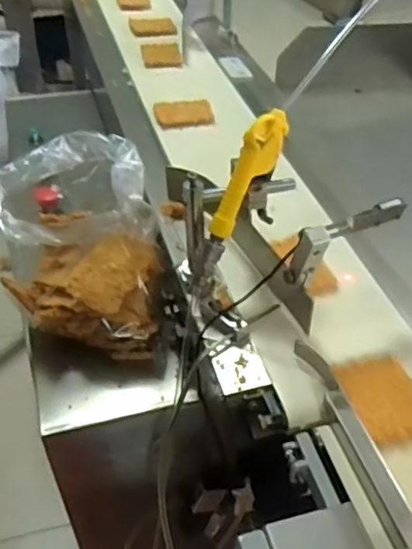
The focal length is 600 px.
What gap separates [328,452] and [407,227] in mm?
370

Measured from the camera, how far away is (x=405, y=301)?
25.20 inches

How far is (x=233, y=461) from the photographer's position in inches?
28.68

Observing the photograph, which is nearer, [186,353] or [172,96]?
[186,353]

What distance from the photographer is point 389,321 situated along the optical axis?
61.2cm

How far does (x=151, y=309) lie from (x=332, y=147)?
40.5cm

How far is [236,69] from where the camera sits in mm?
1105

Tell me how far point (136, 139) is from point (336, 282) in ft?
1.37

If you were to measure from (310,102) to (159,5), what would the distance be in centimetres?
49.8

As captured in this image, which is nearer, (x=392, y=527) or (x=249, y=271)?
(x=392, y=527)

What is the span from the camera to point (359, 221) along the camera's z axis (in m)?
0.56

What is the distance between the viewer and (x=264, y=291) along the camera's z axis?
0.64 m

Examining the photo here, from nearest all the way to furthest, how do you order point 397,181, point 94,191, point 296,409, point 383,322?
point 296,409 → point 383,322 → point 94,191 → point 397,181

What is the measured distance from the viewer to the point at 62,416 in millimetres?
655

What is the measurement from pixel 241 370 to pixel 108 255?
0.23m

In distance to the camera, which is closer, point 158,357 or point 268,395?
point 268,395

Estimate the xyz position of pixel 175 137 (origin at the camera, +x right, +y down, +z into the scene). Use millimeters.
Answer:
(-42, -199, 918)

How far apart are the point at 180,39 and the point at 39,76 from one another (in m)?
1.12

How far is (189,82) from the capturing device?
104.7 centimetres

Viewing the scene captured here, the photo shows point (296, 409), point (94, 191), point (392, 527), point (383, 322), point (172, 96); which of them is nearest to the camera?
point (392, 527)

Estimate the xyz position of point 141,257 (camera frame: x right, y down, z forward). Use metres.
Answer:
(-0.074, -0.018, 0.713)

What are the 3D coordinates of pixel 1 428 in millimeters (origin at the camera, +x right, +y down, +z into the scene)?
(-424, 324, 1250)

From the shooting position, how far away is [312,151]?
0.90m
